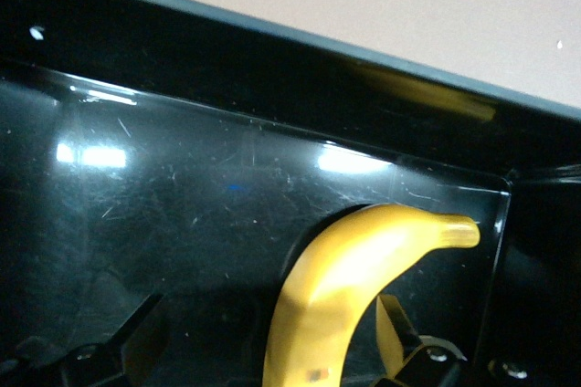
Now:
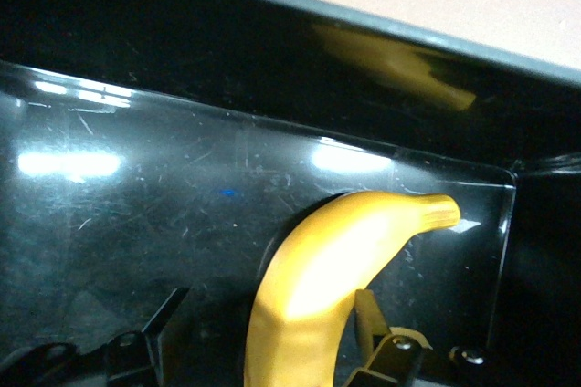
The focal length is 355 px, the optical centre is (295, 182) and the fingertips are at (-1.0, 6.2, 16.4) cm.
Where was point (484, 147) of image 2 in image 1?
[483, 157]
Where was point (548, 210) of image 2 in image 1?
[540, 216]
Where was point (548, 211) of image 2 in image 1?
[540, 216]
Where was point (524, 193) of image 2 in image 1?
[519, 199]
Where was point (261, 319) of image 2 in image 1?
[285, 313]
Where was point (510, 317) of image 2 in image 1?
[501, 310]
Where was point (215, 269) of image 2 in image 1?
[236, 261]
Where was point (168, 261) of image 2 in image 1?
[194, 252]
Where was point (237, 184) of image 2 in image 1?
[258, 185]
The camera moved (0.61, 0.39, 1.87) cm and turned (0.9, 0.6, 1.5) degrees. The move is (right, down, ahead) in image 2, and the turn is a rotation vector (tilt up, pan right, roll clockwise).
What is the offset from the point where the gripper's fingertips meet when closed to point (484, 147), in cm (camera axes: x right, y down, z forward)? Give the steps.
Match in image 1: (483, 157)
Lens distortion: small
Corrected for the turn = (483, 157) rotated by (-0.9, -0.6, -1.5) degrees = (477, 158)
Disparity in y = 158 - 147 = 11 px
Pixels from centre = 158 - 182 = -24 px
Depth = (focal length * move down - pixels from centre * move ahead) / disparity = (355 * 0.39 - (-24) * 1.87) / 11 = (138.45 - (-44.88)) / 11 = 183.33 / 11 = 16.7 cm
Right of the camera = (x - centre x) * depth / focal length = (484 - 295) * 16.7 / 355 = 8.9 cm
Down from the camera = (y - centre y) * depth / focal length = (147 - 182) * 16.7 / 355 = -1.6 cm
Offset = (right, down, depth) - fingertips = (8.9, -1.6, 16.7) - (-1.0, 6.2, 16.4) = (9.9, -7.8, 0.3) cm
Between the fingers? no
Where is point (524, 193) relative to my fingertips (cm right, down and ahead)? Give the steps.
Match in image 1: (519, 199)
Lens distortion: small
Corrected for the turn = (519, 199) rotated by (-0.9, -0.6, -1.5) degrees = (514, 199)
Disparity in x = 514 - 524 = -10 px
Pixels from centre = 514 - 295 = 219 px
Depth = (focal length * move right - pixels from centre * move ahead) / disparity = (355 * 0.61 - 219 * 1.87) / (-10) = (216.55 - 409.53) / (-10) = -192.98 / (-10) = 19.3 cm
Right of the camera ~ 12.6 cm
Down from the camera ~ 0.6 cm
Offset = (right, down, depth) - fingertips = (12.6, 0.6, 19.3) - (-1.0, 6.2, 16.4) = (13.6, -5.6, 2.9) cm
Between the fingers? no
